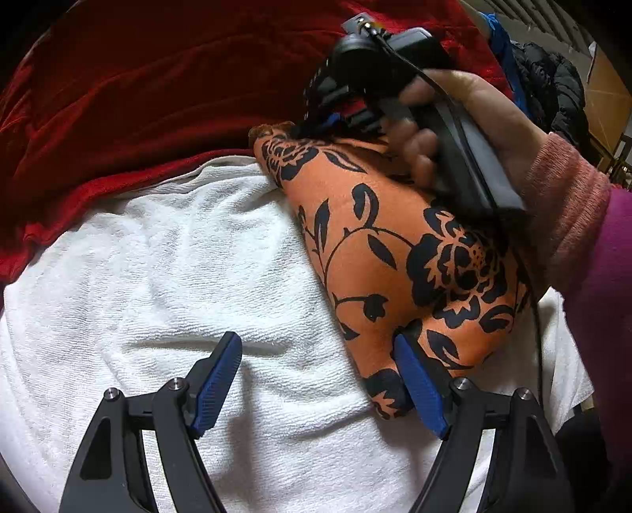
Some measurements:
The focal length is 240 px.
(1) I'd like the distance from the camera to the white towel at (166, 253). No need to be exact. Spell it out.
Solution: seventeen centimetres
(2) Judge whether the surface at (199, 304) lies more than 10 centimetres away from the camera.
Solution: yes
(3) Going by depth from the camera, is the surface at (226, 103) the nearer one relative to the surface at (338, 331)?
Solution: no
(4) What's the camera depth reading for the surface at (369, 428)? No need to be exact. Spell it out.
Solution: twelve centimetres
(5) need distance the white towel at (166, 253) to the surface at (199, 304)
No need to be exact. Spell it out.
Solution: six centimetres
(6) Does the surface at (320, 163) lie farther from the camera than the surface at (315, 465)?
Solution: yes
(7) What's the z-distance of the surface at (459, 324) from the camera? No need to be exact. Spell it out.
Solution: eleven centimetres
